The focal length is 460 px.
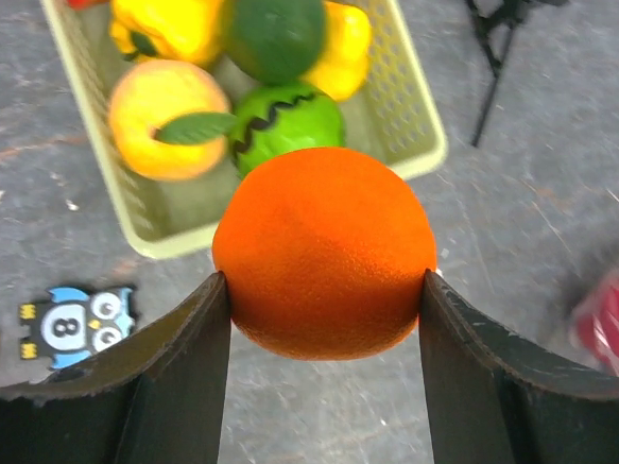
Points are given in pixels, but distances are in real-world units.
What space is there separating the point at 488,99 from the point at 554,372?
14.30 inches

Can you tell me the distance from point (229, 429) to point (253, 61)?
0.837 feet

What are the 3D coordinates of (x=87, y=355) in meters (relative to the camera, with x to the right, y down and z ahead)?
(-0.145, 0.081, 0.308)

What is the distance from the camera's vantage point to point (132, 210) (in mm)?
270

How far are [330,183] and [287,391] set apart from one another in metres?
0.256

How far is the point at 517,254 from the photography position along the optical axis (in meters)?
0.401

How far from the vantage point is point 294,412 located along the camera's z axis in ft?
1.147

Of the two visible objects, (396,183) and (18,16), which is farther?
(18,16)

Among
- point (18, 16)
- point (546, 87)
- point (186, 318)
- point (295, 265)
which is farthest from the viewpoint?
point (546, 87)

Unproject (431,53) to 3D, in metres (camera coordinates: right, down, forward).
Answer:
(0.109, -0.159, 0.400)

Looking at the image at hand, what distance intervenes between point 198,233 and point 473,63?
300 mm

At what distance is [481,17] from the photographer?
0.392 m

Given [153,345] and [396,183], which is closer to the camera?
[153,345]

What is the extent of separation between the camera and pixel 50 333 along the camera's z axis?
304 millimetres

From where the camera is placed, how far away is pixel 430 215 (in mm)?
386

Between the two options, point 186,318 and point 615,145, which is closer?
point 186,318

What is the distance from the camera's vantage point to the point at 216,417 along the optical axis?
0.370ft

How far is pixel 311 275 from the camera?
0.408 feet

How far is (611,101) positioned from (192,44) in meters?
0.402

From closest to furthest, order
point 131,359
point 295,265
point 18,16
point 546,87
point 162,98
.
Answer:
point 131,359 → point 295,265 → point 162,98 → point 18,16 → point 546,87

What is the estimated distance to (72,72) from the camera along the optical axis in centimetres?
25.6

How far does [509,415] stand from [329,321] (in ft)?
0.212

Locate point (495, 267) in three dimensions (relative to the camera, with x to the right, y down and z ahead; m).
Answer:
(0.163, 0.031, 0.395)
